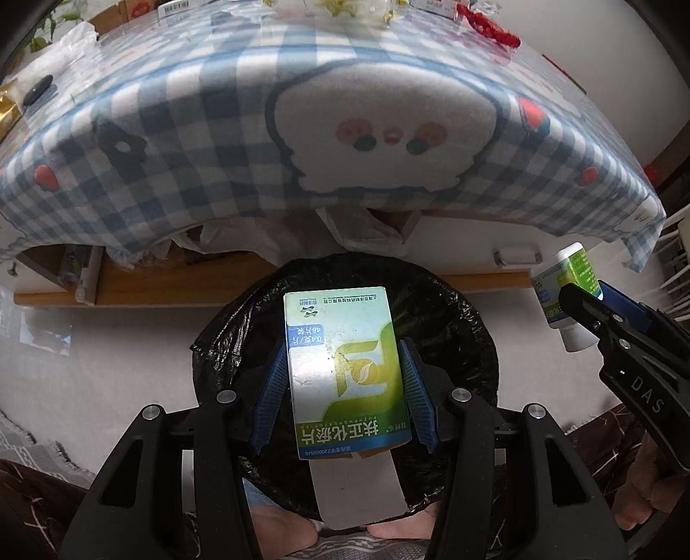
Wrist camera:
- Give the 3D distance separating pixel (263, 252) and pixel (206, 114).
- 218 mm
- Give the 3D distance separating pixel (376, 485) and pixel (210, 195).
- 185 mm
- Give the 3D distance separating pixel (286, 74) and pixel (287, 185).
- 63 mm
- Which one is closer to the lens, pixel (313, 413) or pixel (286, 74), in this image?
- Pixel (286, 74)
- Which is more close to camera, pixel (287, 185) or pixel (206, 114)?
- Pixel (206, 114)
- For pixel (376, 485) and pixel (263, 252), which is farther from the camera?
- Pixel (263, 252)
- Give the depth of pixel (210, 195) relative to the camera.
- 128 mm
